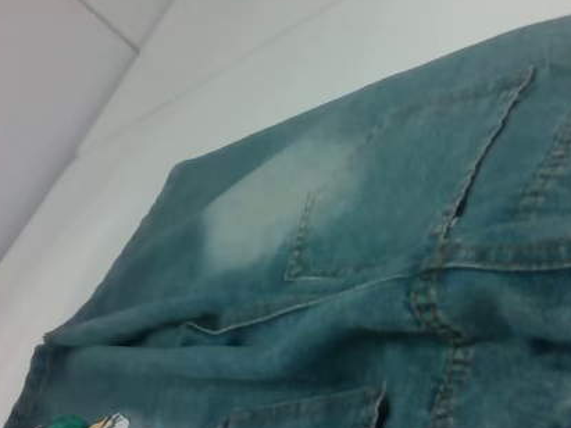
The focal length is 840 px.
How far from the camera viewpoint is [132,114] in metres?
0.979

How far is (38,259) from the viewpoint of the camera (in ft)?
2.890

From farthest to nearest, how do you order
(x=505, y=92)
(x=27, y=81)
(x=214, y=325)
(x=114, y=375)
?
(x=27, y=81), (x=114, y=375), (x=214, y=325), (x=505, y=92)

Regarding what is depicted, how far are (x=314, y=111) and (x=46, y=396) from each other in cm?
27.5

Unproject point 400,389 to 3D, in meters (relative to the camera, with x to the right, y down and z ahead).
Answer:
(0.044, 0.067, 0.318)

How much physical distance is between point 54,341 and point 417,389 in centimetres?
37.5

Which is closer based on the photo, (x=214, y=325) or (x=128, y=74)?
(x=214, y=325)

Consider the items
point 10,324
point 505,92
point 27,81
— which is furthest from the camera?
point 27,81

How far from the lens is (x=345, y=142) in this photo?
497mm

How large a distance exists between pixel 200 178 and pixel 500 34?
10.89 inches

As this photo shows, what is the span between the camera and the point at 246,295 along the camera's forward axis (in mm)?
448

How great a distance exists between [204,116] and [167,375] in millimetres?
346

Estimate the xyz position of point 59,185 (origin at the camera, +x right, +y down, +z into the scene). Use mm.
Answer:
(-271, -33, 1033)

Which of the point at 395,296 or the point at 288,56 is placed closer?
the point at 395,296

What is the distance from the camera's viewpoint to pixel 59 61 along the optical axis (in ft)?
3.616

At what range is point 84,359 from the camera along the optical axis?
0.562 meters

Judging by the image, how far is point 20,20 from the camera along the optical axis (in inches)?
42.35

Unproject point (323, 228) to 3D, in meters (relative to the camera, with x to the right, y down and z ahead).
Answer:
(0.020, 0.008, 0.451)

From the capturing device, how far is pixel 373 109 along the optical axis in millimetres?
499

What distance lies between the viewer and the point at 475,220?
1.153ft

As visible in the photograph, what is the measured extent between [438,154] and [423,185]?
1.9 cm

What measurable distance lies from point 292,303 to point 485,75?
5.93 inches
